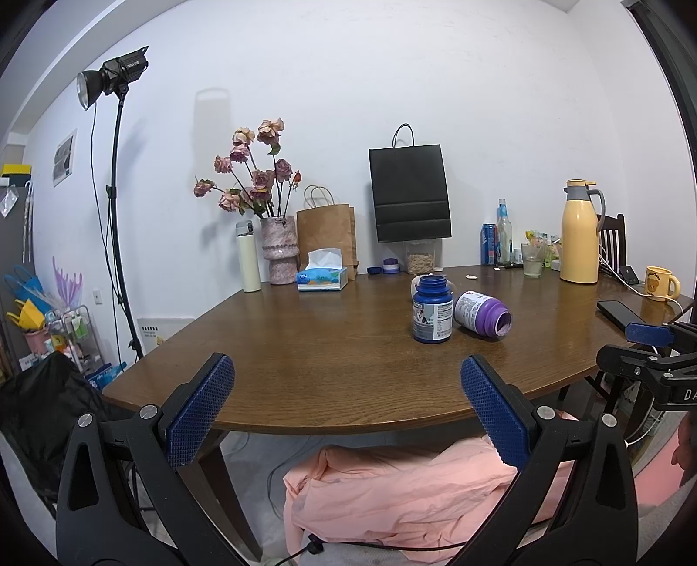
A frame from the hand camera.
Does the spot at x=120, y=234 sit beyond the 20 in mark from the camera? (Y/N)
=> Y.
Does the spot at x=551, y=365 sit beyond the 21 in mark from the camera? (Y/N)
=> N.
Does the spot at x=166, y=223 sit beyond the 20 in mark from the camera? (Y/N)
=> Y.
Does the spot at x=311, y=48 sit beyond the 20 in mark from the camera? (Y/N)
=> Y.
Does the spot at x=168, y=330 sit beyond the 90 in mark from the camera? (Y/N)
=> N.
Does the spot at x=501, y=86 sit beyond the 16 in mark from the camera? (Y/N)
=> Y.
